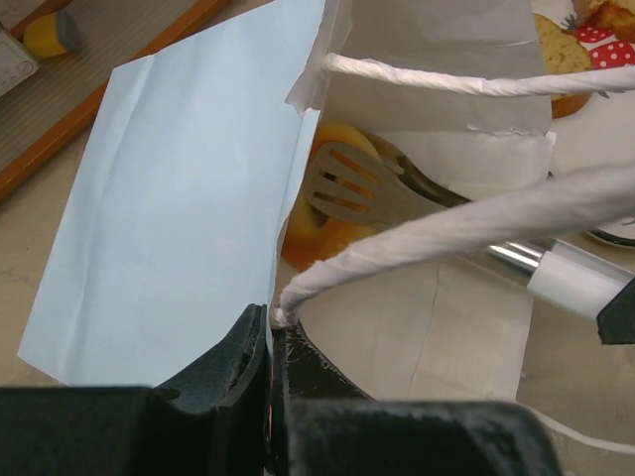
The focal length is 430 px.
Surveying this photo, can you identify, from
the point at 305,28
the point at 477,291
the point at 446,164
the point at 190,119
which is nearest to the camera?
the point at 305,28

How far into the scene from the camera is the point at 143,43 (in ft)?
1.563

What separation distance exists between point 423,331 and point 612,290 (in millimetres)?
114

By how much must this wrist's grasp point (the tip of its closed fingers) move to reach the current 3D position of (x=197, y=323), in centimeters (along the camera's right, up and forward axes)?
(-3.4, -1.0, 2.7)

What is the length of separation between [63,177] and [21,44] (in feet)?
0.521

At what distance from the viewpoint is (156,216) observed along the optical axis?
8.24 inches

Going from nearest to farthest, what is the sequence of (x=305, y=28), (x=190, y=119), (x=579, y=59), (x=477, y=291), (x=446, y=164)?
(x=305, y=28) → (x=190, y=119) → (x=446, y=164) → (x=477, y=291) → (x=579, y=59)

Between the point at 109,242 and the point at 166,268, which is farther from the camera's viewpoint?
the point at 109,242

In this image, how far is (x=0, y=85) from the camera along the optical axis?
0.445 m

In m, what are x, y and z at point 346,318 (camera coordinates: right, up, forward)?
(0.018, -0.051, 0.272)

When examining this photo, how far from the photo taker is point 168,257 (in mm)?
196

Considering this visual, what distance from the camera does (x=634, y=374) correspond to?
310 millimetres

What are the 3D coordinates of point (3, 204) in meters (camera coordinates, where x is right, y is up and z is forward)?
(-0.328, 0.035, 0.425)

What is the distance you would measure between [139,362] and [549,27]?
0.429 m

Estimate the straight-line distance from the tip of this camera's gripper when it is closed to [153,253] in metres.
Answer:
0.087

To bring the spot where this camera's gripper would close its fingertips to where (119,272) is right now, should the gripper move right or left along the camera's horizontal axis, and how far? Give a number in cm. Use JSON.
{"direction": "left", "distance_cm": 8.7}

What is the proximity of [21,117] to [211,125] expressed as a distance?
1.212 feet

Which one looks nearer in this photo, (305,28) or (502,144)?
(305,28)

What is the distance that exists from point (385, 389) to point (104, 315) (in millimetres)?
170

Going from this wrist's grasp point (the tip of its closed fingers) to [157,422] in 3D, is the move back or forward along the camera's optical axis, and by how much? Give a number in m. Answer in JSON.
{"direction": "back", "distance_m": 0.110}

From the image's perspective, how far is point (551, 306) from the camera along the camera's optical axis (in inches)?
13.06

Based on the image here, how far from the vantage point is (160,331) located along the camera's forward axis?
0.610 feet

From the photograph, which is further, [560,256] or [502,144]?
[502,144]

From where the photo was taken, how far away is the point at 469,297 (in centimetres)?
27.6

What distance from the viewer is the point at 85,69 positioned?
0.467 meters

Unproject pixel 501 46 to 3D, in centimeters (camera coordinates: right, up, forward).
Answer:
(7.6, 8.0, 18.1)

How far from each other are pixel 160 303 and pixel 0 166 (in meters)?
0.361
